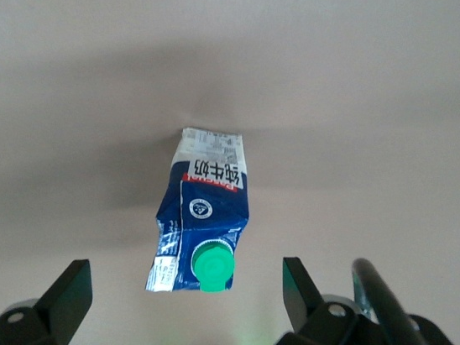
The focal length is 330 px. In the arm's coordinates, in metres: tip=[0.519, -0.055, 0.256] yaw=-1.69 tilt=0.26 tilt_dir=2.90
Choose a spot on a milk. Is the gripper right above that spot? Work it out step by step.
Milk: pixel (202, 211)
Spot straight below the gripper: (204, 116)
Gap right in the image: about 0.004 m
Gap up in the image: about -0.018 m
Image right, in the arm's axes = (cos(yaw), sin(yaw)) = (cos(-1.69), sin(-1.69)) = (-0.119, -0.993)
Image up, in the arm's axes = (-sin(yaw), cos(yaw)) = (0.993, -0.119)
Move = gap right * image right + gap up * image up = 0.004 * (-0.119, -0.993) + (-0.018) * (0.993, -0.119) = (-0.018, -0.002) m
Goal = tip + move = (0.519, -0.055) + (-0.018, -0.002) = (0.501, -0.057) m
Length of the move = sqrt((-0.018)^2 + (-0.002)^2) = 0.018 m
Lined up (within 0.02 m)? 0.018 < 0.02, so yes
